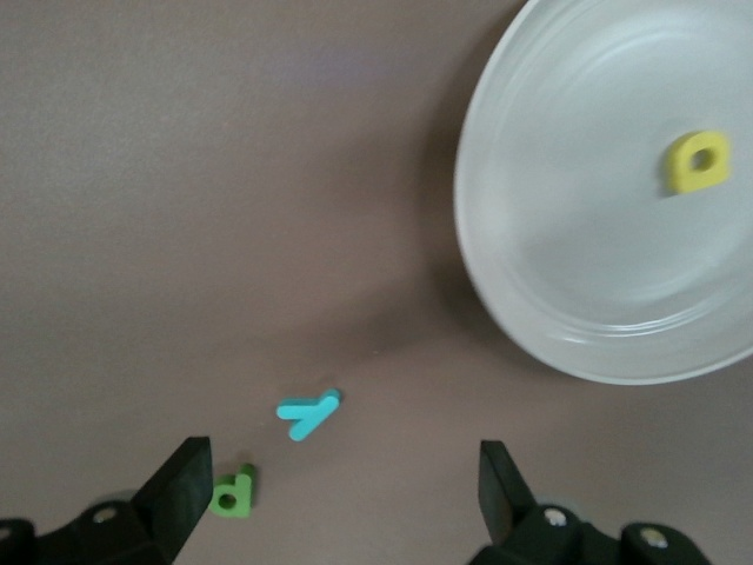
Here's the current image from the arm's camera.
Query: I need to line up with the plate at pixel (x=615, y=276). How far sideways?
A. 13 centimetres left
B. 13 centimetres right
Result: B.
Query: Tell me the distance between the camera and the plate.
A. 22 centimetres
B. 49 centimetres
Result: A.
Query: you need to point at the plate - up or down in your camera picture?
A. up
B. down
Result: A.
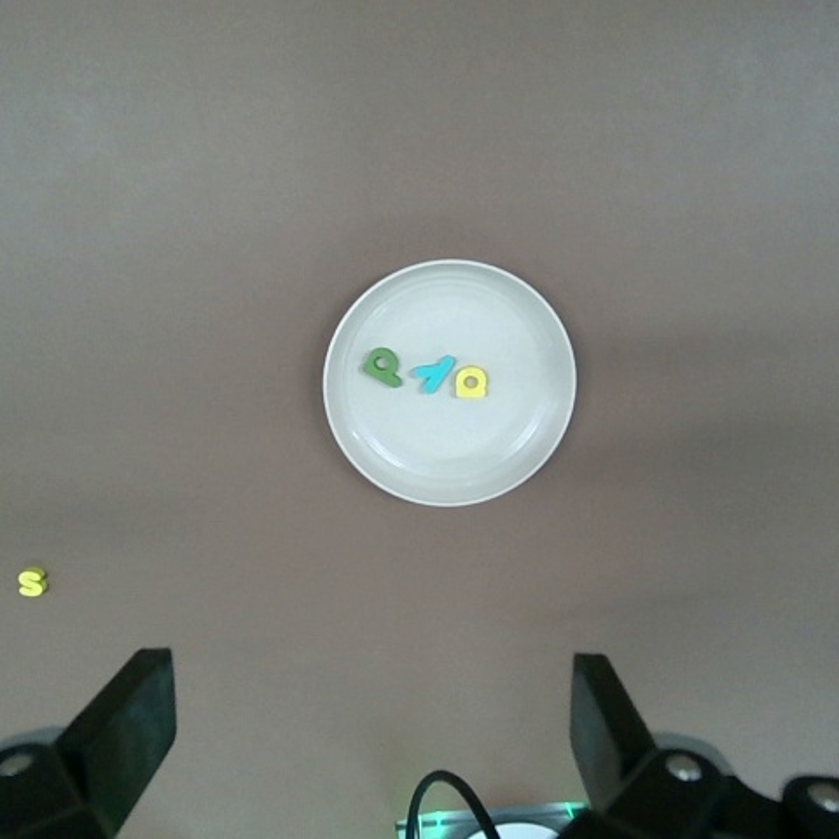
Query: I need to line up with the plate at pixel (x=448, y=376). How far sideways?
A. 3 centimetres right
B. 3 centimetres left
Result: A.
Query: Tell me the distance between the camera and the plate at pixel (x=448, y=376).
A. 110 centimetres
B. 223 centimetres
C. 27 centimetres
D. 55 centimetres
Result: D.
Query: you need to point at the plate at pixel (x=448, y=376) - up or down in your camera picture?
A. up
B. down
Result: A.
